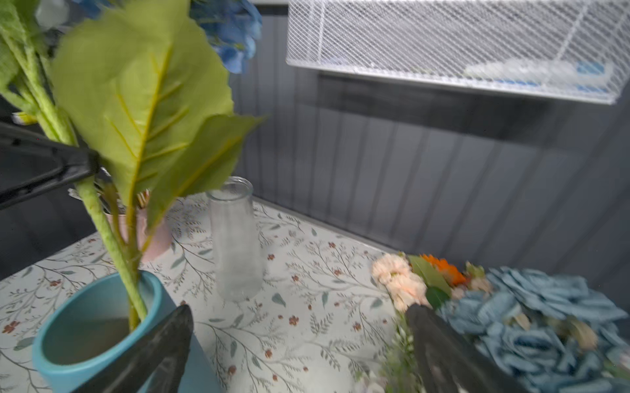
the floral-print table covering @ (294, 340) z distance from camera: 35.0 cm
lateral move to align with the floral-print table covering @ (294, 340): Left: 1.2 cm
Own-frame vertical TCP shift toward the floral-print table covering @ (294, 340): Down
